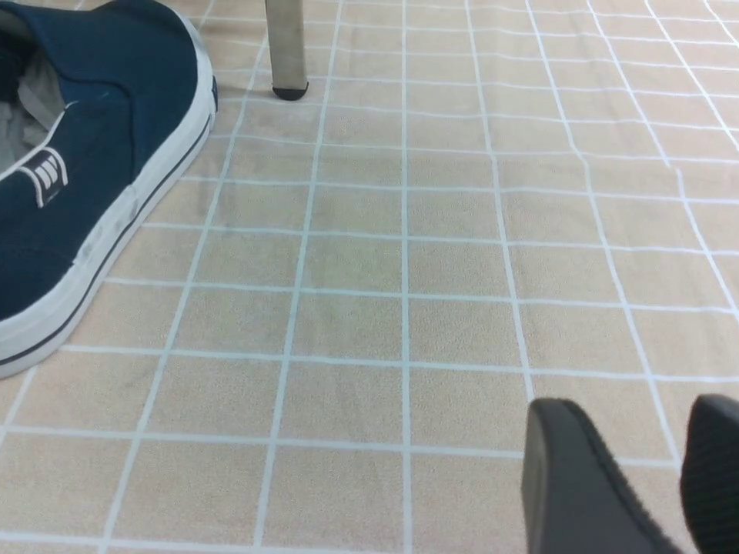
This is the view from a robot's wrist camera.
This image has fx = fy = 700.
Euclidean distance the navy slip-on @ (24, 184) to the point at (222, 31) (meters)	0.326
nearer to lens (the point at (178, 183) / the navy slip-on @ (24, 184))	navy slip-on @ (24, 184)
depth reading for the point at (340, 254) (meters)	0.359
